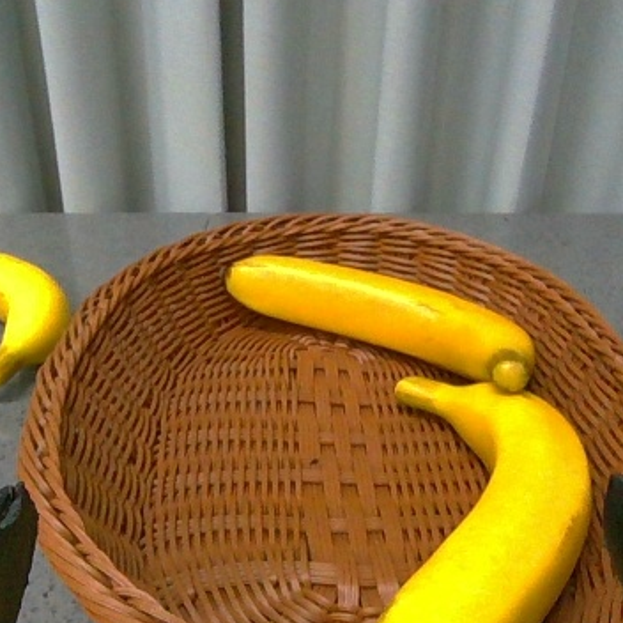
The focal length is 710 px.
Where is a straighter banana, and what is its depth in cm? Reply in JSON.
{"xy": [383, 310], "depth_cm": 38.4}
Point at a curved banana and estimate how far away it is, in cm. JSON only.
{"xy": [498, 535], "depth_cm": 24.2}
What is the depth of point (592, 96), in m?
0.614
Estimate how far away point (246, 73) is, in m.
0.602
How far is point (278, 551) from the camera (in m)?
0.283
